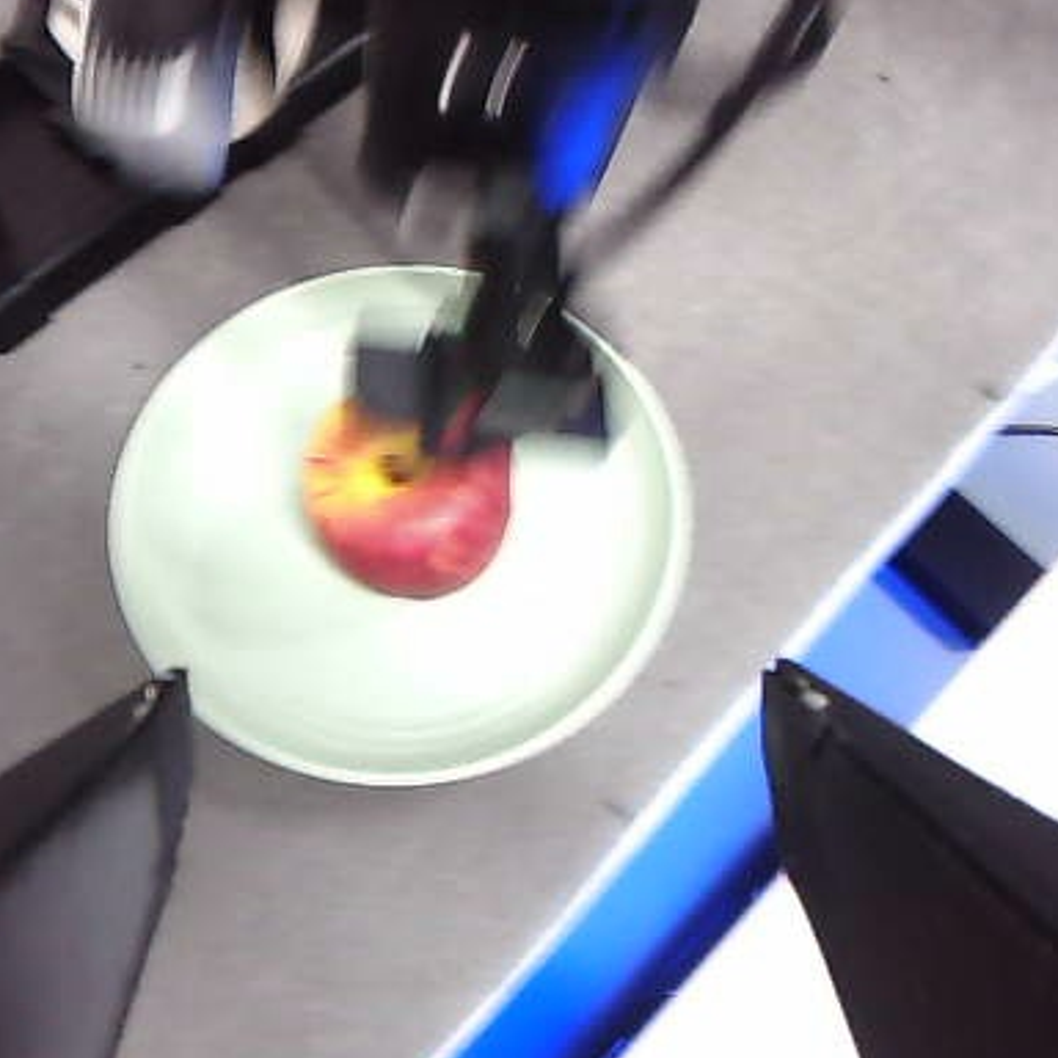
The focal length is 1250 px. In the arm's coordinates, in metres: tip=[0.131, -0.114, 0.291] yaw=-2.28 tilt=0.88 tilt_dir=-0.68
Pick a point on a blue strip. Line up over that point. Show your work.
Blue strip: pixel (679, 849)
Spot straight below the gripper: (515, 1012)
Gap right in the image ≈ 0.055 m
Gap up in the image ≈ 0.048 m
Image right, in the arm's axes = (cos(yaw), sin(yaw)) = (cos(-2.28), sin(-2.28)) = (-0.651, -0.759)
Image up, in the arm's axes = (-sin(yaw), cos(yaw)) = (0.759, -0.651)
Move = gap right × image right + gap up × image up = 0.055 × (-0.651, -0.759) + 0.048 × (0.759, -0.651) = (0.001, -0.073) m
Target = tip + move = (0.131, -0.114) + (0.001, -0.073) = (0.132, -0.187) m
Length of the move = √(0.001² + (-0.073)²) = 0.073 m
Already lined up (within 0.02 m)? 0.073 ≥ 0.02, so no
